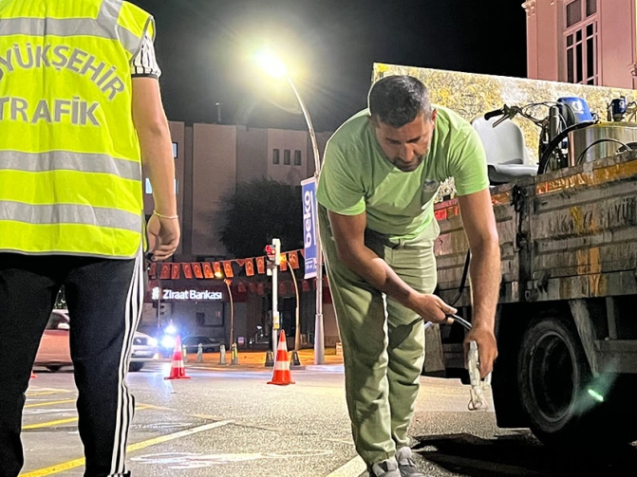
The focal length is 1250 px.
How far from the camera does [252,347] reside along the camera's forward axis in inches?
2351

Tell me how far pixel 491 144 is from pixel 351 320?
17.5 feet

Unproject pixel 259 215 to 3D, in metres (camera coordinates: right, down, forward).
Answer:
(-3.16, -1.27, 69.03)

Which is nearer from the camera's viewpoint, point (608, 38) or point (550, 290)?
point (550, 290)

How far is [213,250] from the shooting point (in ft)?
241

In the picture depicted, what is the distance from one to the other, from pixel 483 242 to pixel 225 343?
59.6 metres

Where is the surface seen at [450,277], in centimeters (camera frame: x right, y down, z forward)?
(88, 26, 830)

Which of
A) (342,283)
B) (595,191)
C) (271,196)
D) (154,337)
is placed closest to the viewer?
(342,283)

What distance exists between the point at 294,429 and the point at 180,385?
1026cm

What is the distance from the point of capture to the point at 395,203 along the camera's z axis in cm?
503

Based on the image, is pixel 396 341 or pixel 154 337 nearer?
pixel 396 341

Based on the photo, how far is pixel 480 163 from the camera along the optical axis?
4.89m

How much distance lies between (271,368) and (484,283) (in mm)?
25034

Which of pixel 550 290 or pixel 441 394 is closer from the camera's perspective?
pixel 550 290

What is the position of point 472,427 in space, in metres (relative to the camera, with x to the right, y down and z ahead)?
(1.14, 1.40, 9.34)

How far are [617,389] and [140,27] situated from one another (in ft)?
11.8

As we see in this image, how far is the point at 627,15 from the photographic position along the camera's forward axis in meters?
26.7

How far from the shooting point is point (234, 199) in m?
70.4

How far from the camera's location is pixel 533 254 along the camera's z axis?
23.7 ft

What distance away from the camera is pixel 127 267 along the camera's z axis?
14.1 feet

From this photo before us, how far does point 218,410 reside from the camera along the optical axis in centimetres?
1224

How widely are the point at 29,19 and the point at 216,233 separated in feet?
227

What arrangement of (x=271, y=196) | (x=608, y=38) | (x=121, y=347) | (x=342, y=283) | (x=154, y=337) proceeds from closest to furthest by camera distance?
(x=121, y=347), (x=342, y=283), (x=608, y=38), (x=154, y=337), (x=271, y=196)
